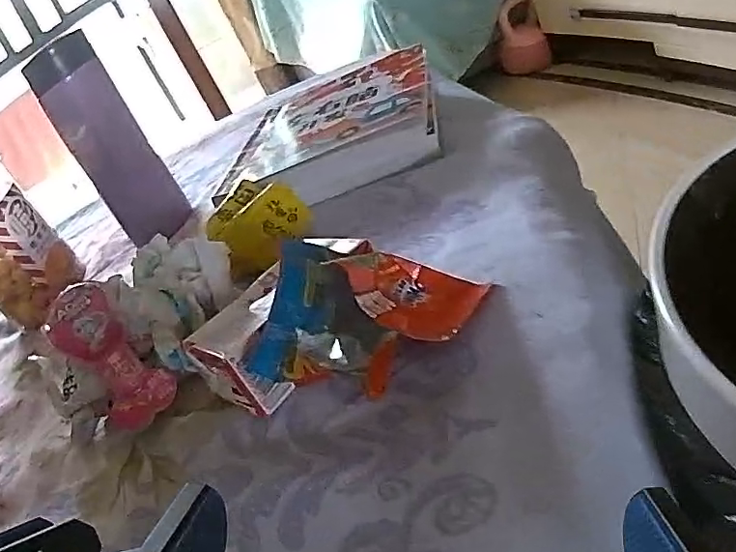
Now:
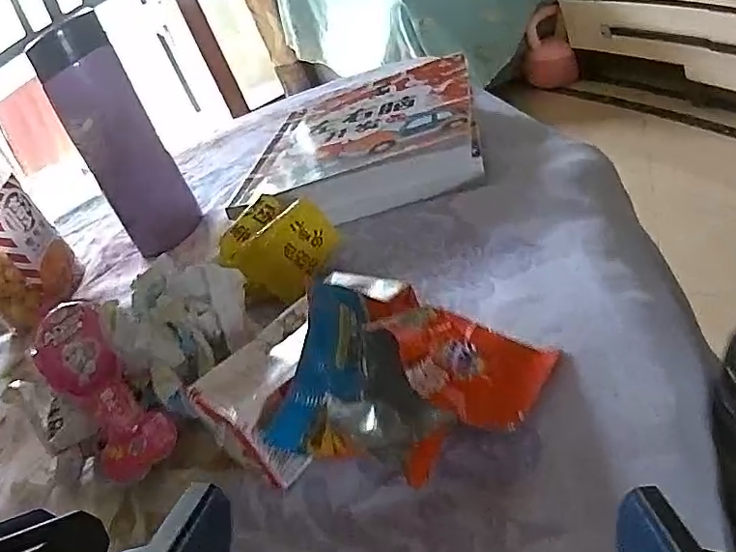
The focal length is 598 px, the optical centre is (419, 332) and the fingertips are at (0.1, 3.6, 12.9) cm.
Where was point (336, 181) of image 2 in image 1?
[308, 165]
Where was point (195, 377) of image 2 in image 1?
[189, 332]
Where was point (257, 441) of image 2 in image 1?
[242, 372]
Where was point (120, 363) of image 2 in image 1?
[125, 330]
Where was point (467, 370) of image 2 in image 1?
[413, 301]
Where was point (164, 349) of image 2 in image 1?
[162, 312]
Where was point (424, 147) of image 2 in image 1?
[384, 129]
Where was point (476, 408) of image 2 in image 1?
[417, 326]
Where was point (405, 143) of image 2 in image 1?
[368, 128]
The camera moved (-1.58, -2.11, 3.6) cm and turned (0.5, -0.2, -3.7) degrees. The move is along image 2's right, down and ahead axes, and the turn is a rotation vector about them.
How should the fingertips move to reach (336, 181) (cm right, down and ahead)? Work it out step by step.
Same point in image 1: (308, 165)
Lens distortion: too large to triangulate
Depth ≈ 33.6 cm
Right of the camera ≈ -4.8 cm
Down from the camera ≈ -8.8 cm
From the fingertips = (right, down, depth) - fingertips = (-4.8, -8.8, 33.6) - (0.1, 3.6, 12.9) = (-4.9, -12.4, 20.7) cm
Is that point where the fingertips would close? no
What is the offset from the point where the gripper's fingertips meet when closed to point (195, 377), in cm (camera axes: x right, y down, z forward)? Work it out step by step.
Same point in image 1: (189, 332)
Lens distortion: too large to triangulate
Depth ≈ 23.6 cm
Right of the camera ≈ -9.3 cm
Down from the camera ≈ 1.8 cm
From the fingertips = (right, down, depth) - fingertips = (-9.3, 1.8, 23.6) - (0.1, 3.6, 12.9) = (-9.4, -1.8, 10.7) cm
Is that point where the fingertips would close? no
